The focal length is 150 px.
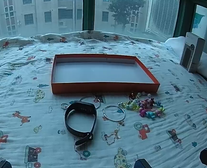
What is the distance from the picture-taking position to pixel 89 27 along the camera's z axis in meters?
0.704

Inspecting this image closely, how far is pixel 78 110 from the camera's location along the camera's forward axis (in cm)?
30.7

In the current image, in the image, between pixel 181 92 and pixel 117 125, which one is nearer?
pixel 117 125

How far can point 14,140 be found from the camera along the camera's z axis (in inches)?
8.67

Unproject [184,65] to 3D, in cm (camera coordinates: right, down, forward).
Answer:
(40.2, -11.2, 64.6)

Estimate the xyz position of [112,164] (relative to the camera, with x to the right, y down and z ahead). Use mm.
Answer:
(18, 128, 214)

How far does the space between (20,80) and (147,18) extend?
762 mm

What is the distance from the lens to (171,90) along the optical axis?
447 millimetres

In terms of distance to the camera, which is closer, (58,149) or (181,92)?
(58,149)

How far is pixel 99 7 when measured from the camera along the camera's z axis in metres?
0.690

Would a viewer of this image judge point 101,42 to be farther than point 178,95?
Yes

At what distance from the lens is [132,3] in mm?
726

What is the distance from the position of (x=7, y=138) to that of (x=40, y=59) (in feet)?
1.147

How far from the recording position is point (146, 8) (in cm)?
76.4

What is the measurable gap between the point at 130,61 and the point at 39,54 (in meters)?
0.348

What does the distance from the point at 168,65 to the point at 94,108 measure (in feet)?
1.558

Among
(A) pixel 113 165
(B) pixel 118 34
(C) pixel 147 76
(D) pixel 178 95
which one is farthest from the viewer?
(B) pixel 118 34

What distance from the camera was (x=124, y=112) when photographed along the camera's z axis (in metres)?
0.326

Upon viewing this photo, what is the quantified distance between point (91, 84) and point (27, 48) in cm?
41.3

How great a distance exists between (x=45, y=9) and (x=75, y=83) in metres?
0.502

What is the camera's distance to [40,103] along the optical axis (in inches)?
12.44

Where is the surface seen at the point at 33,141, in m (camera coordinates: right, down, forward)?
(-0.124, 0.101, 0.226)

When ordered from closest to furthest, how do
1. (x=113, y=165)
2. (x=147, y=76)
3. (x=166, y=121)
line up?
1. (x=113, y=165)
2. (x=166, y=121)
3. (x=147, y=76)
